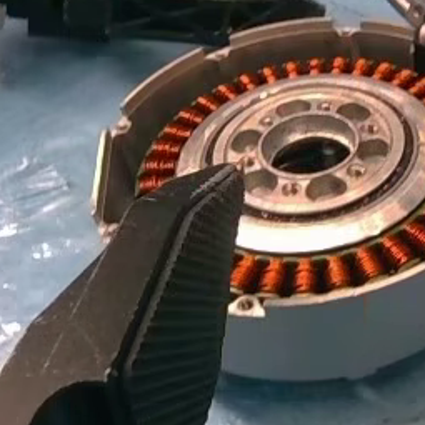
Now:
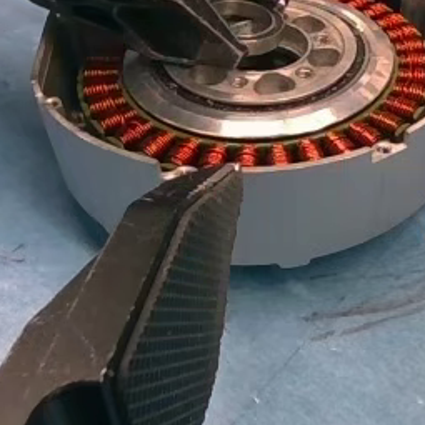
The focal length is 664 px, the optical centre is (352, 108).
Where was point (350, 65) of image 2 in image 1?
[400, 158]
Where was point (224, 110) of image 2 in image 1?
[278, 223]
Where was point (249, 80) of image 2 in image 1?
[301, 186]
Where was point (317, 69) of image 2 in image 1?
[367, 164]
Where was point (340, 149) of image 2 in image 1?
[397, 257]
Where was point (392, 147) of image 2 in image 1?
out of view
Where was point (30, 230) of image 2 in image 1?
hidden
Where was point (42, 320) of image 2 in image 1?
on the gripper
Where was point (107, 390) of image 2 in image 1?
on the gripper
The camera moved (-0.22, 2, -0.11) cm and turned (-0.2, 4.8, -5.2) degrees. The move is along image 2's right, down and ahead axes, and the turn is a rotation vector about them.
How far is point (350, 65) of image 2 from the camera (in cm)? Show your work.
In image 1: (400, 158)
Lens distortion: small
Without the rotation = (400, 158) rotated by (0.2, -4.8, 5.2) degrees = (340, 157)
Disparity in y = 157 − 65 = 92 px
Pixels from centre = 157 − 108 = 49 px
Depth = (focal length × move down − pixels from centre × move ahead) ÷ disparity = (664 × 2 − 49 × (-0.11)) ÷ 92 = (1328 − (-5.39)) ÷ 92 = 1333.39 ÷ 92 = 14.5 cm
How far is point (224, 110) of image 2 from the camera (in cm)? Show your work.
In image 1: (278, 223)
Lens distortion: small
Without the rotation = (278, 223) rotated by (0.2, -4.8, 5.2) degrees = (211, 212)
Disparity in y = 212 − 110 = 102 px
Pixels from centre = 212 − 108 = 104 px
Depth = (focal length × move down − pixels from centre × move ahead) ÷ disparity = (664 × 2 − 104 × (-0.11)) ÷ 102 = (1328 − (-11.44)) ÷ 102 = 1339.44 ÷ 102 = 13.1 cm
